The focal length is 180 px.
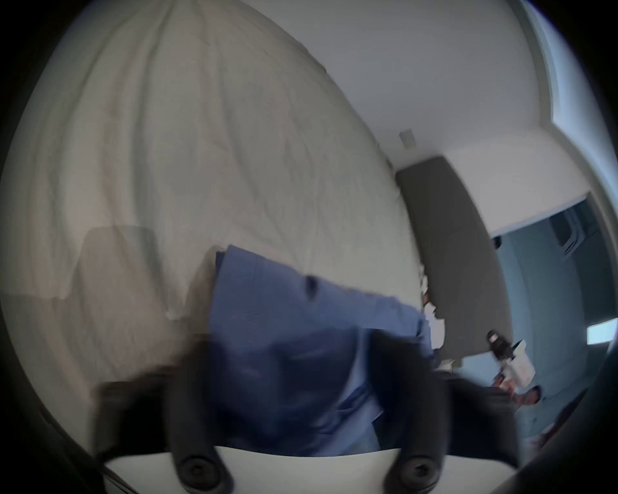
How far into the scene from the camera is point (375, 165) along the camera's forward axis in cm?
71.4

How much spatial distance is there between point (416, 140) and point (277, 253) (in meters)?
1.610

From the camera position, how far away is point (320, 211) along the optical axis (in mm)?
211

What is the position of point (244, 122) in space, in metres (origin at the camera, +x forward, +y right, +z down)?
(0.146, -0.063, -0.122)

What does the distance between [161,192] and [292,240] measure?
108mm

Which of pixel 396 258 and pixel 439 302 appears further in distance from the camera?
pixel 439 302

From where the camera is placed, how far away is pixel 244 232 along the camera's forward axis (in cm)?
12.0

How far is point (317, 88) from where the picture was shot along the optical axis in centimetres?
43.8

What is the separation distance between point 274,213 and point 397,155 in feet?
5.212

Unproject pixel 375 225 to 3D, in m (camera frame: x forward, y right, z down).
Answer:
(0.388, 0.146, -0.048)

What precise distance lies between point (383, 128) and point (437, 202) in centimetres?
68.5

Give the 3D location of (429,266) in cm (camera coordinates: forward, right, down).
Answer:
(94.8, 72.0, 11.5)

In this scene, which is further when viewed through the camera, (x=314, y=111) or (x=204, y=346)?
(x=314, y=111)

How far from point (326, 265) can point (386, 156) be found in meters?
1.534

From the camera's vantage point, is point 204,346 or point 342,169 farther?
point 342,169

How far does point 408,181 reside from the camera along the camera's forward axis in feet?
4.186

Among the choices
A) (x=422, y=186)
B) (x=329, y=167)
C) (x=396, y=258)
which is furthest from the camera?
(x=422, y=186)

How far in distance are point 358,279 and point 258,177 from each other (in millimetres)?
182

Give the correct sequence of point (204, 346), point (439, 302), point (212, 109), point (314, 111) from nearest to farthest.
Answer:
point (204, 346) < point (212, 109) < point (314, 111) < point (439, 302)

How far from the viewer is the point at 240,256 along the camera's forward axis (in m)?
0.097

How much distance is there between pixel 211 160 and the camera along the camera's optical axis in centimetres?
11.0

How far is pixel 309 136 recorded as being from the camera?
0.832 ft

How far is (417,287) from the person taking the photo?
69.8 centimetres
